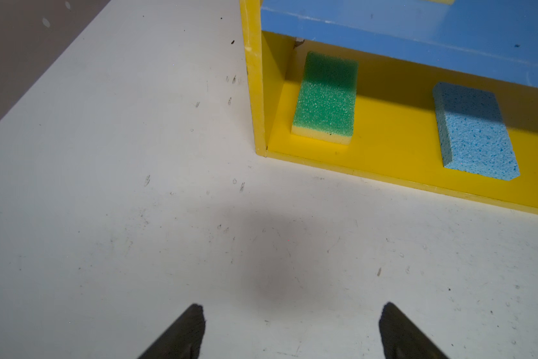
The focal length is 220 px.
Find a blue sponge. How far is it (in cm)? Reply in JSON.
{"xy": [475, 141], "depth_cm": 24.9}
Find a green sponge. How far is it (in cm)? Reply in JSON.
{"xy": [327, 97], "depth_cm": 25.1}
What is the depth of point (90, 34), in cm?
31.4
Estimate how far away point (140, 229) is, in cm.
20.8
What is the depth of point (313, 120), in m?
0.236
